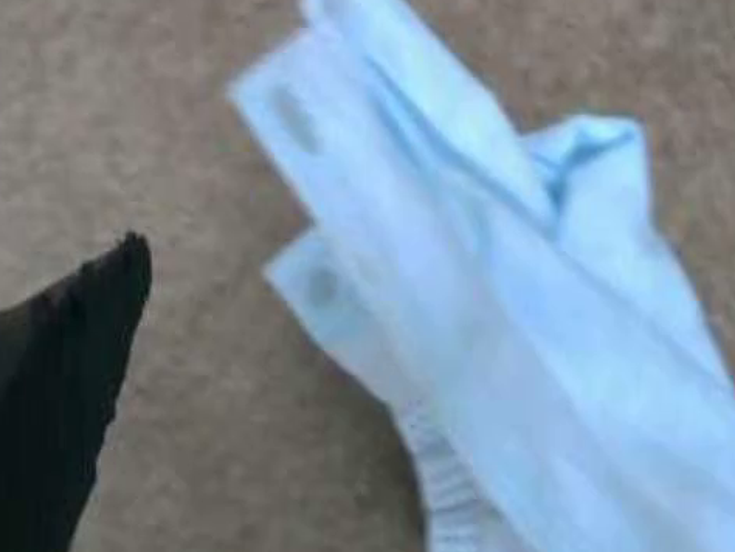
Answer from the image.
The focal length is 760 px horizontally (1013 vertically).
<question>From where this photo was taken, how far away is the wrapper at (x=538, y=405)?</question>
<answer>approximately 118 millimeters</answer>
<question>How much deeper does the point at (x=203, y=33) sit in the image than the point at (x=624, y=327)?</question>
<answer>approximately 45 millimeters</answer>
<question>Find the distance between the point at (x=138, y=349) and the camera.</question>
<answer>approximately 150 millimeters</answer>
